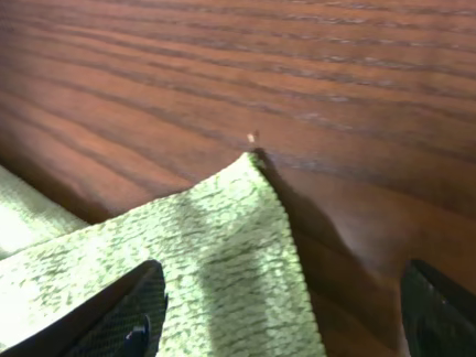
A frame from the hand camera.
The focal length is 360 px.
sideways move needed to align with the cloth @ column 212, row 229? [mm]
Left by 24mm
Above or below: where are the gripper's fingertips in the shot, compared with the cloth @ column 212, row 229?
Below
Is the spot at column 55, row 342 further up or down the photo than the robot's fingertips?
Down
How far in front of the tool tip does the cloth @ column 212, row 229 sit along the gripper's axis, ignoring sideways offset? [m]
0.033m
